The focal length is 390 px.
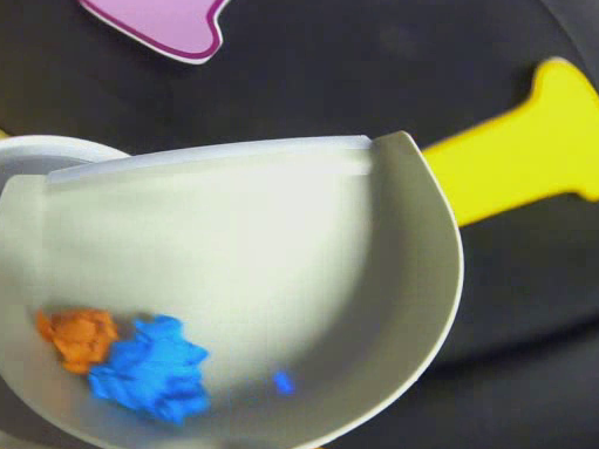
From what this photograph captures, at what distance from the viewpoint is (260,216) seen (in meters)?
0.18

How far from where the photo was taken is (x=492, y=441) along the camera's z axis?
1.839 ft

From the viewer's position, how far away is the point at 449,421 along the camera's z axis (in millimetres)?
596

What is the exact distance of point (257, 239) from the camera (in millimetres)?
174

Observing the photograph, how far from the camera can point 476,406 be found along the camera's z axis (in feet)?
1.93

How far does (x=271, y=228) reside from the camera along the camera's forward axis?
177mm
